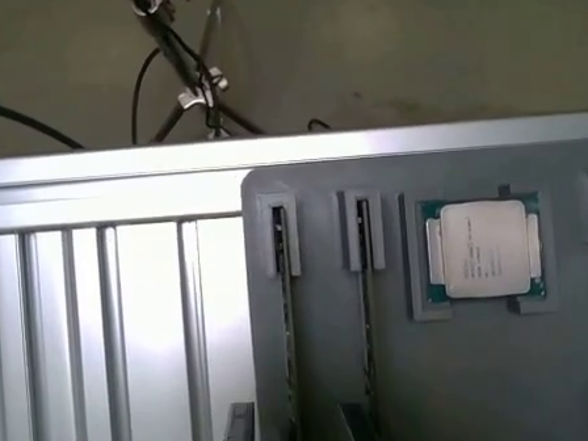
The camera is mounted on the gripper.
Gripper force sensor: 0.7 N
[request] Depth reading at the processor at column 481, row 247 in m? A rough figure will do.
[reply] 0.23 meters
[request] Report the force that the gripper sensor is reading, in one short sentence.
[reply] The gripper force sensor reads 0.7 N.
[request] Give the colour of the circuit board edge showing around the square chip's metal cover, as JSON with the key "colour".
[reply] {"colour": "green"}
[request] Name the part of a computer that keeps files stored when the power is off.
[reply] The hard drive or SSD
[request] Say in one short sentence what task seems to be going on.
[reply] The robot seems to be about to pick up computer parts from a holder.
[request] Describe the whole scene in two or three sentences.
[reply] A dark grey holder sits on a silvery ribbed metal surface, with a square processor in a recess on the right and two thin upright boards in slots to its left. Dark gripper tips poke in at the bottom edge. Behind the metal surface are a stand and some black cables against a dull grey-brown background.
